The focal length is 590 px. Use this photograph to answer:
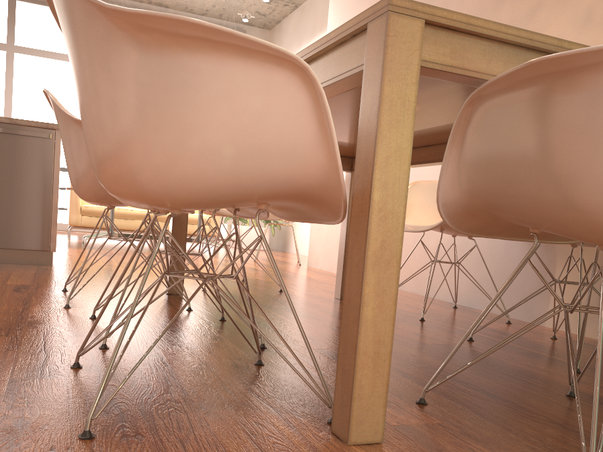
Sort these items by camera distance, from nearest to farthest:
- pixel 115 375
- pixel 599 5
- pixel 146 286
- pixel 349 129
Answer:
pixel 115 375 < pixel 349 129 < pixel 599 5 < pixel 146 286

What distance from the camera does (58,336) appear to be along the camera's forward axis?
178cm

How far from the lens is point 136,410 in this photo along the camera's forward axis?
1.17m

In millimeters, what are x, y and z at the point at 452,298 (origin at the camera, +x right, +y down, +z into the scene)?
(856, 412, 3332)

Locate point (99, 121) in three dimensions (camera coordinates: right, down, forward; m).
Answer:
(-0.37, -0.19, 1.12)

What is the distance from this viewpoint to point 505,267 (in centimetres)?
319

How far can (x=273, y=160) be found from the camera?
1.13 metres

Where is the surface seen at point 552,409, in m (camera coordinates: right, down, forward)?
(0.62, 0.45, 1.43)

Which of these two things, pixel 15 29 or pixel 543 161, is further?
pixel 15 29

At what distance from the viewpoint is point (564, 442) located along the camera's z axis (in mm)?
1191

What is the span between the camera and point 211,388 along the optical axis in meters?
1.37

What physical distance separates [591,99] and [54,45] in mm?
8725

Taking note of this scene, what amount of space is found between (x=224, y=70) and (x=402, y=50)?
0.32m

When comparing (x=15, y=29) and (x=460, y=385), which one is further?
(x=15, y=29)

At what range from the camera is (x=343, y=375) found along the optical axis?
3.64 feet

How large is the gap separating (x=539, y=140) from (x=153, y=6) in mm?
8824

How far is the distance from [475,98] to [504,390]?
81 cm

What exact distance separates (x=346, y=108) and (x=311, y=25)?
21.3 ft

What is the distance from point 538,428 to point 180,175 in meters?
0.93

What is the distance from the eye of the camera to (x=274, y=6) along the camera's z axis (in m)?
8.59

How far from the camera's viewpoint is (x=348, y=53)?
1.24 metres

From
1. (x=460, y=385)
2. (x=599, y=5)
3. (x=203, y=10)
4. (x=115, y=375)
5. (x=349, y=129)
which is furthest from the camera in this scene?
(x=203, y=10)

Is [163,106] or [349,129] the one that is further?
[349,129]
